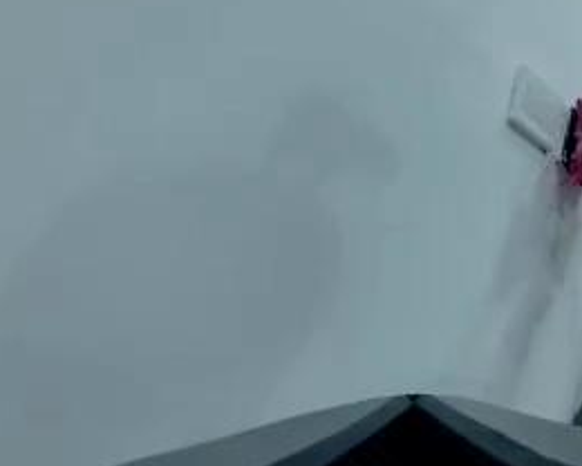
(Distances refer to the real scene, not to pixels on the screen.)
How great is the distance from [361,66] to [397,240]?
159 millimetres

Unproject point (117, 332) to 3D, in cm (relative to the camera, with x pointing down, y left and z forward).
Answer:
(7.1, 12.7, 25.0)

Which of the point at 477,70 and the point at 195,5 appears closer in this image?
the point at 195,5

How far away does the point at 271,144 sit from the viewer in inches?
10.42

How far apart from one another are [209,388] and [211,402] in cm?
1.1

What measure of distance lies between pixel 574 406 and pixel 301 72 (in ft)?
1.859

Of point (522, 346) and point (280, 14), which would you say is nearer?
point (280, 14)

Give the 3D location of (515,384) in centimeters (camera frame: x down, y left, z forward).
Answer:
(19.1, -25.2, 32.4)

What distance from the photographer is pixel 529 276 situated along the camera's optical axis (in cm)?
32.3

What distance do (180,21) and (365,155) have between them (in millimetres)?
184

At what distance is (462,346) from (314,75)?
29.6 cm

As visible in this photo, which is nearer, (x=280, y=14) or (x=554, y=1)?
(x=280, y=14)

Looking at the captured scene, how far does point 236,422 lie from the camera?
0.267 meters

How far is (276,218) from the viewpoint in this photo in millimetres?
268

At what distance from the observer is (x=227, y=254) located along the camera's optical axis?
10.33 inches

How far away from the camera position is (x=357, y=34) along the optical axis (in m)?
0.272

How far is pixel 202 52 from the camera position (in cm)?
25.1

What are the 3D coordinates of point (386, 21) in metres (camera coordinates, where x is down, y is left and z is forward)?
(-0.200, -0.077, 0.277)

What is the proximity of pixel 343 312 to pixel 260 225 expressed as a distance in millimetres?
98

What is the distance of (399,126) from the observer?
0.933 feet

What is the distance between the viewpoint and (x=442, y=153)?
0.294 m
